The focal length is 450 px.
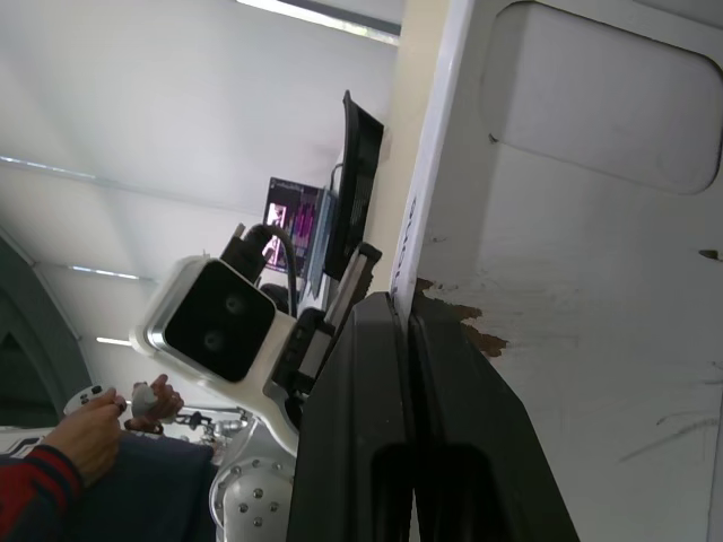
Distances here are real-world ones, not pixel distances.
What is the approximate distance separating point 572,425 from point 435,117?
0.08 m

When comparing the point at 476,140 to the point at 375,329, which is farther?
the point at 476,140

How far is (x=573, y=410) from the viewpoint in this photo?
10.8 cm

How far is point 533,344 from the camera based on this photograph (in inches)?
4.21

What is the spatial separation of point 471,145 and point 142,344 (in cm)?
14.3

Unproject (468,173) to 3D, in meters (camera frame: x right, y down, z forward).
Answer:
(0.027, -0.023, 0.106)

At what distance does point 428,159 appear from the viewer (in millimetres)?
92

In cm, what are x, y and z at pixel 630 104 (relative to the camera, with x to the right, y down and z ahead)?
(6.9, -4.2, 11.0)

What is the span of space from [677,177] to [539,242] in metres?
0.04

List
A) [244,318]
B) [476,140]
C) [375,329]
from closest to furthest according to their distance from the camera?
[375,329], [476,140], [244,318]

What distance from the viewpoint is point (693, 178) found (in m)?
0.11

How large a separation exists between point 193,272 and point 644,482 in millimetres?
167

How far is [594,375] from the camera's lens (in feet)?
0.36

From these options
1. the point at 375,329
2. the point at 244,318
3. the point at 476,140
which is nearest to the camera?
the point at 375,329

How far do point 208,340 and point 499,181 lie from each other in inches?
5.11

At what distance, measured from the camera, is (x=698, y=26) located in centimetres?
10.9

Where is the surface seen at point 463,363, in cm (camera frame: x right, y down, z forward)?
(1.7, 1.4, 6.9)

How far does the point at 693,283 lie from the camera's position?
110 mm

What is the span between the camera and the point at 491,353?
4.20 inches

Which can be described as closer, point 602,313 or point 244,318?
point 602,313

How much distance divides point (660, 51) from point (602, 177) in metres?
0.04

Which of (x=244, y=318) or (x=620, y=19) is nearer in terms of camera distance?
(x=620, y=19)

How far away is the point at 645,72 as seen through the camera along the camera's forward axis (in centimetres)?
11.0
